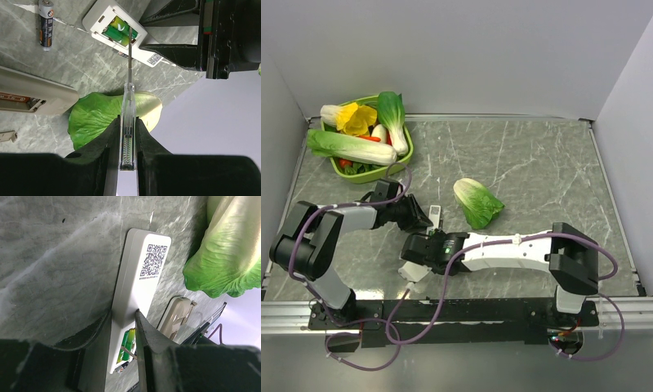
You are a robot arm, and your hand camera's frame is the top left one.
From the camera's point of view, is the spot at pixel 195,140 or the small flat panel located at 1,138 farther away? The spot at pixel 195,140.
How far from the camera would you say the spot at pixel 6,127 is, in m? Roughly 0.233 m.
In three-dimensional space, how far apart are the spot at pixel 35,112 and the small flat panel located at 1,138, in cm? Roughly 9.1 cm.
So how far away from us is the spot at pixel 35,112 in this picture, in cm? Roughly 20.0 cm.
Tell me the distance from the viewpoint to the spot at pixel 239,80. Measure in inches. Roughly 23.5 in.
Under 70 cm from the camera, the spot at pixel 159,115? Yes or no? Yes.
